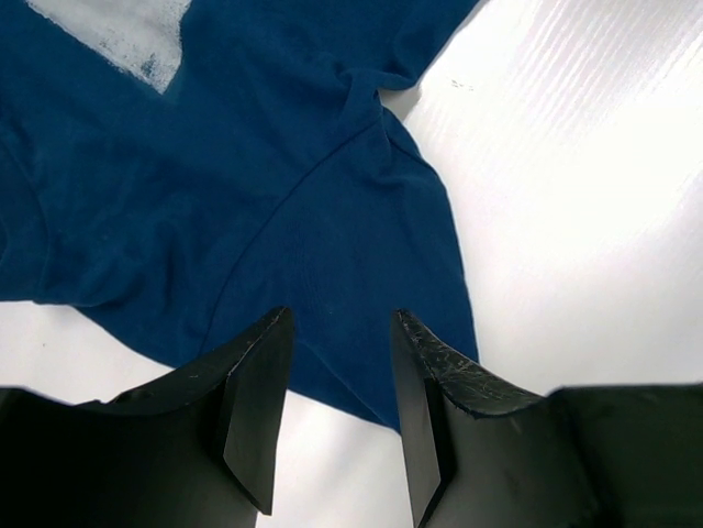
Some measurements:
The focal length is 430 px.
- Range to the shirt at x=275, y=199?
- 235 mm
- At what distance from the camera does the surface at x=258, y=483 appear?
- 102 mm
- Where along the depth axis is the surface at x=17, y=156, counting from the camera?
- 261 mm
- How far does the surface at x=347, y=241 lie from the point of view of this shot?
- 230 mm
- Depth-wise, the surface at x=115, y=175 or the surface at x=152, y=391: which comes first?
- The surface at x=152, y=391
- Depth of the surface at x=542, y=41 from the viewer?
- 203 mm
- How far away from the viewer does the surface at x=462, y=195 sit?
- 225 mm
